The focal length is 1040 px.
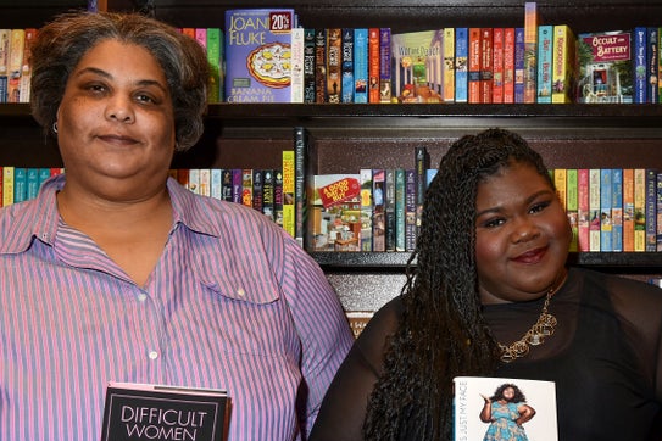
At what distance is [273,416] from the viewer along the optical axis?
69.2 inches

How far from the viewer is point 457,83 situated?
294cm

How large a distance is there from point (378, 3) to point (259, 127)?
0.54m

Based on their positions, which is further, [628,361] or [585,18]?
[585,18]

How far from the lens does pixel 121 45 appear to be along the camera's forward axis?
191 cm

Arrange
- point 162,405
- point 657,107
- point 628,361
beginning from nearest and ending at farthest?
point 162,405, point 628,361, point 657,107

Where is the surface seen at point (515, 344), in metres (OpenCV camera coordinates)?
(0.34, 0.23, 1.89)

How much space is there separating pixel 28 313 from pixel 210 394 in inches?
14.3

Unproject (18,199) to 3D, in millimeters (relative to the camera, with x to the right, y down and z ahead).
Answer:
(-913, -62, 3012)

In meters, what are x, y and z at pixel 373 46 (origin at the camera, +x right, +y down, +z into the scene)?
(0.12, -0.50, 2.96)

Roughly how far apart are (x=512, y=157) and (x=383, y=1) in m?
1.35

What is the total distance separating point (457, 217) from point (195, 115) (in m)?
0.55

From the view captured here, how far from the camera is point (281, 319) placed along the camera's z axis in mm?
1878

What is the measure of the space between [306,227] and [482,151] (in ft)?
3.35

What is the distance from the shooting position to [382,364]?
6.38ft

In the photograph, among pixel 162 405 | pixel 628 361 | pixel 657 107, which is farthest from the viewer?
pixel 657 107

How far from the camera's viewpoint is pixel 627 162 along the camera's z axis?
125 inches

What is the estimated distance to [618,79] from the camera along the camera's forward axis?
2.94 m

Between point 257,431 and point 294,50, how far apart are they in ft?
4.81

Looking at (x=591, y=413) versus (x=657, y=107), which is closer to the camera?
(x=591, y=413)

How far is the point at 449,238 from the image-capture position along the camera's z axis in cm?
198

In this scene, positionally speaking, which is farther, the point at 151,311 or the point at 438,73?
the point at 438,73

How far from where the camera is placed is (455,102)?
112 inches
